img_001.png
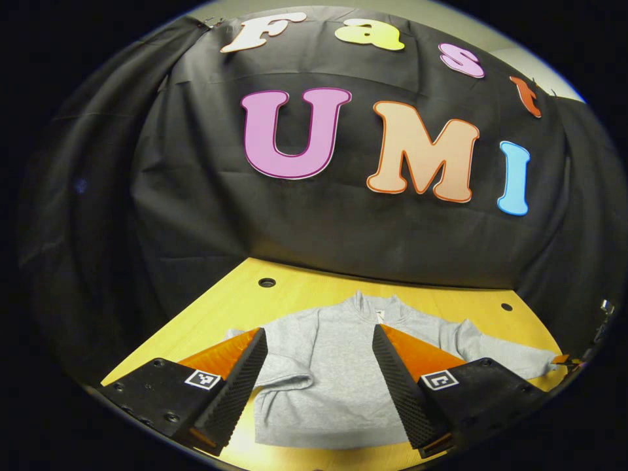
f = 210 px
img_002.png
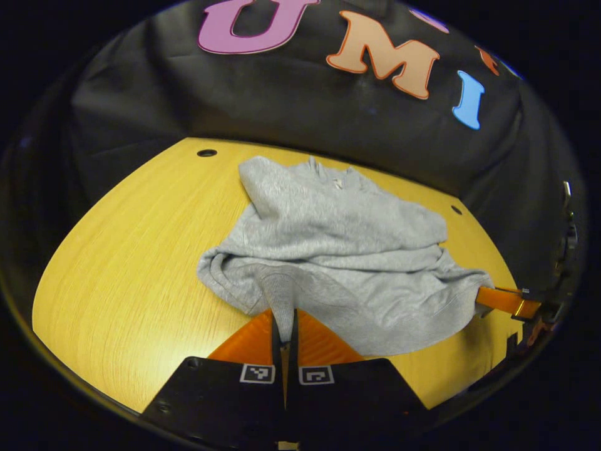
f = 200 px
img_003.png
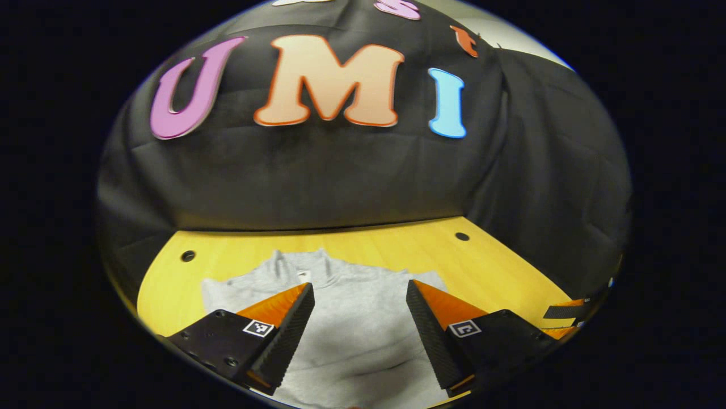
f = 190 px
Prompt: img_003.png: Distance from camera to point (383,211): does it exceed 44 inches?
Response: No

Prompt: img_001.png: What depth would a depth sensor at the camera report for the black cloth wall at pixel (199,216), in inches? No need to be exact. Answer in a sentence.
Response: The camera is 24 inches from the black cloth wall at pixel (199,216).

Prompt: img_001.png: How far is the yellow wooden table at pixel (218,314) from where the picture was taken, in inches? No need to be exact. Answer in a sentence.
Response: That's 17 inches.

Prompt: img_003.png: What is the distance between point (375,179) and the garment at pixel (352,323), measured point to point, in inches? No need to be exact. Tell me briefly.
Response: Around 14 inches.

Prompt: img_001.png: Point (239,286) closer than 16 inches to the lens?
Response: No

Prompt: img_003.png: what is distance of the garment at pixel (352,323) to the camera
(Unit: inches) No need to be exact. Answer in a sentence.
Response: It's roughly 9 inches from the lens.

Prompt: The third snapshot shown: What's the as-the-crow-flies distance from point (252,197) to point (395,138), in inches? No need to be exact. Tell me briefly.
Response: About 15 inches.

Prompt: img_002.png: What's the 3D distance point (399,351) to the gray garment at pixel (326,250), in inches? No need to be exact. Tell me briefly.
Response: roughly 7 inches

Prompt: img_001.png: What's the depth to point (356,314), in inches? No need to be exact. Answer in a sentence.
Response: Point (356,314) sits about 17 inches away.

